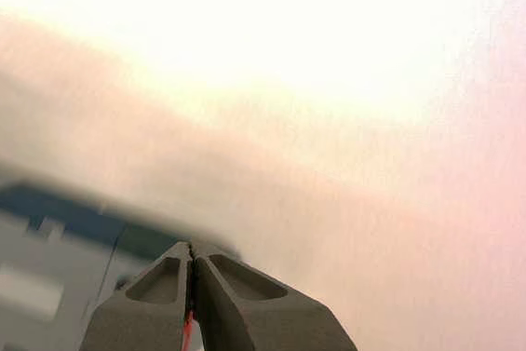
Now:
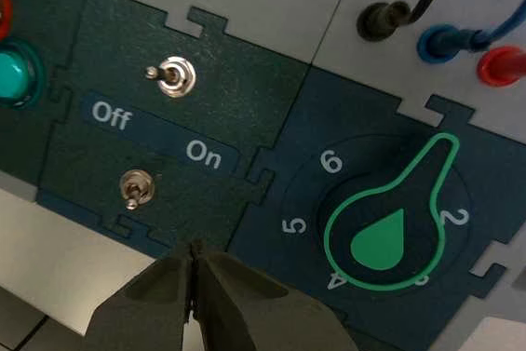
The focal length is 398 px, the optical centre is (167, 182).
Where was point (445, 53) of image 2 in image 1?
out of view
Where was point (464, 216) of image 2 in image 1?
out of view
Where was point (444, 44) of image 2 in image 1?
out of view
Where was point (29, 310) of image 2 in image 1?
out of view
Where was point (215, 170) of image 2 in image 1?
out of view
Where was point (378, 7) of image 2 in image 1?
out of view
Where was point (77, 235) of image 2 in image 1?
out of view
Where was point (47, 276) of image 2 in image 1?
out of view
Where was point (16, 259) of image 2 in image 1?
out of view
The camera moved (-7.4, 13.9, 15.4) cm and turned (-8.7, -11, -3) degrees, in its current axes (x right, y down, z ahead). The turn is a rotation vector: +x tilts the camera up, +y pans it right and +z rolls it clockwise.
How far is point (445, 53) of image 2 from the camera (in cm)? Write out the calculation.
Same point in image 1: out of view, so can't triangulate
Depth by eye ≈ 13.8 cm
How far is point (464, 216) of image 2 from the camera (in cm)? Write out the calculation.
Same point in image 1: out of view, so can't triangulate
Depth by eye ≈ 15.4 cm
